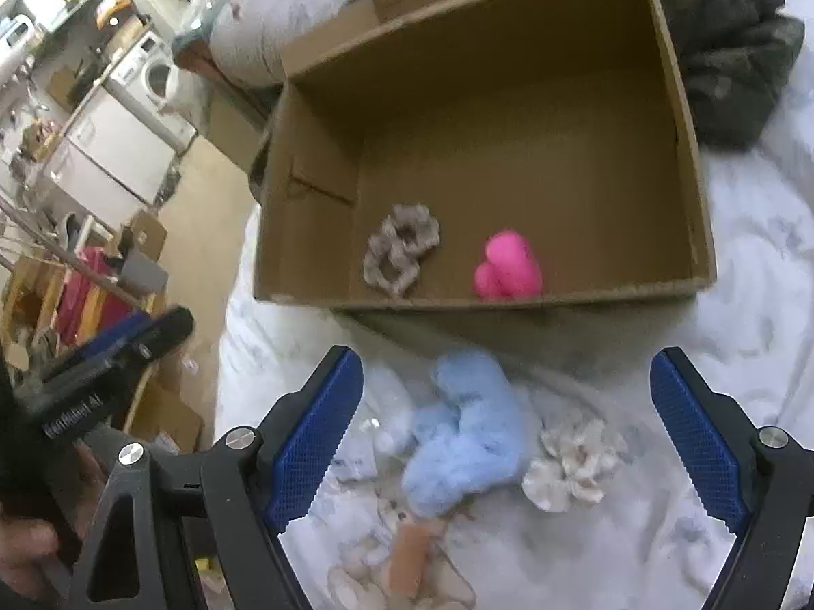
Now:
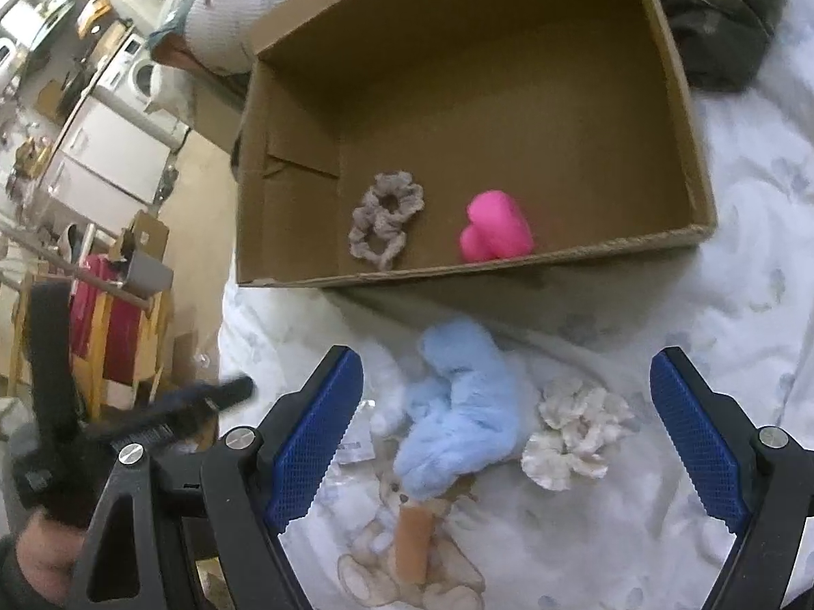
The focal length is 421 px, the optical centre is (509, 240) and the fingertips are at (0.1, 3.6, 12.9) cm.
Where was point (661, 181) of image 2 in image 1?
[665, 234]
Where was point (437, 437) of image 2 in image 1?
[444, 458]
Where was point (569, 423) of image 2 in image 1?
[569, 451]
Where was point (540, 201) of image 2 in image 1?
[552, 245]
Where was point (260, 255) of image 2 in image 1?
[278, 272]
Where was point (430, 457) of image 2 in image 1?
[438, 476]
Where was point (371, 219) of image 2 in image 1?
[387, 248]
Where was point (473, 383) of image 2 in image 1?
[483, 410]
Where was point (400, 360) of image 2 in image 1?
[407, 384]
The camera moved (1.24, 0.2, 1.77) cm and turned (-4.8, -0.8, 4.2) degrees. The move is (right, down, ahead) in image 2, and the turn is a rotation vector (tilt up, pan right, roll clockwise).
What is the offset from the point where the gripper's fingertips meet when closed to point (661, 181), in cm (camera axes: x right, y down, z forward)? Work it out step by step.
Match in image 1: (665, 234)
Lens distortion: small
With the camera's turn undone = (665, 234) rotated by (4.8, 0.8, -4.2) degrees = (670, 187)
Parallax in x = 670 - 661 = 9 px, too small to triangulate
Depth ≈ 23.7 cm
Right of the camera ≈ 9.0 cm
Down from the camera ≈ -3.5 cm
From the fingertips = (right, down, depth) - fingertips = (9.0, -3.5, 23.7) - (0.1, 3.6, 12.9) = (8.9, -7.1, 10.8) cm
Between the fingers? no
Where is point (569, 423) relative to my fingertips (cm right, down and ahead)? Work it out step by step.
Match in image 1: (569, 451)
Lens distortion: too large to triangulate
Depth ≈ 18.8 cm
Right of the camera ≈ 2.9 cm
Down from the camera ≈ 8.8 cm
From the fingertips = (right, down, depth) - fingertips = (2.9, 8.8, 18.8) - (0.1, 3.6, 12.9) = (2.8, 5.2, 5.9) cm
Between the fingers? no
